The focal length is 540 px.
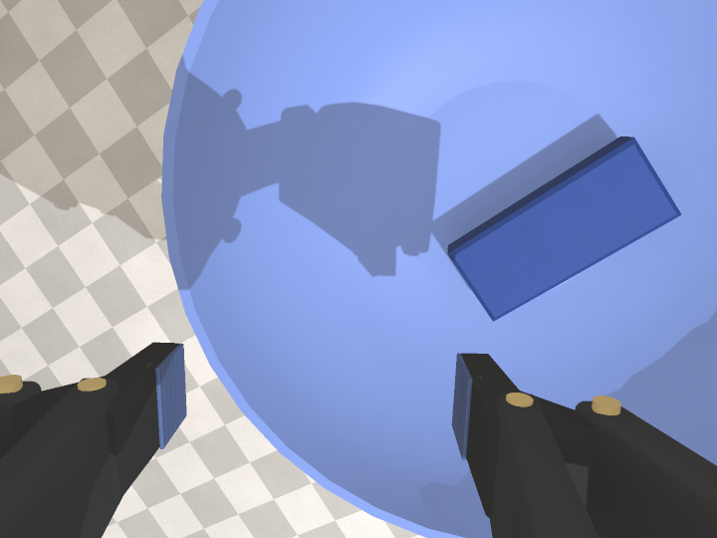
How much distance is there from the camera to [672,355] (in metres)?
0.158

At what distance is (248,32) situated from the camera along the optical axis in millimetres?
133

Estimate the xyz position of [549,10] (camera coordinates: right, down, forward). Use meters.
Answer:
(0.053, -0.072, 0.150)

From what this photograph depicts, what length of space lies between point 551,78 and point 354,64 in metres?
0.059

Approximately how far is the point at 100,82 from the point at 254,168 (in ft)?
0.258

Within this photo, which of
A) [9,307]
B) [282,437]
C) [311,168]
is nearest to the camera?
[282,437]

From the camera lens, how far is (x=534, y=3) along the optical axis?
0.150 m

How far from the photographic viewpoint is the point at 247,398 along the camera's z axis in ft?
0.470

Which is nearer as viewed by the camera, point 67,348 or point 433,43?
point 433,43

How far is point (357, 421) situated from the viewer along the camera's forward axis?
163mm

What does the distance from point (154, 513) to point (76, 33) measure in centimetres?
19.5

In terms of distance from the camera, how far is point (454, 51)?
16.0cm

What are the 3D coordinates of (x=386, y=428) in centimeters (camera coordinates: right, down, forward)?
(0.9, 4.9, 16.5)

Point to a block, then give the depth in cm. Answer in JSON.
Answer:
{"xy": [564, 227], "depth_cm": 15.3}

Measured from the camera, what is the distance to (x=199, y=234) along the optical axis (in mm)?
142

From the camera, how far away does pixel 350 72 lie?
15.9 cm

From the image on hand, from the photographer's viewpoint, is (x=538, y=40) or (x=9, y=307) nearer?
(x=538, y=40)

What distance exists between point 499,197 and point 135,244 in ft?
0.439

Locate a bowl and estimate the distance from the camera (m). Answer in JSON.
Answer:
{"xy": [372, 196], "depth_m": 0.177}
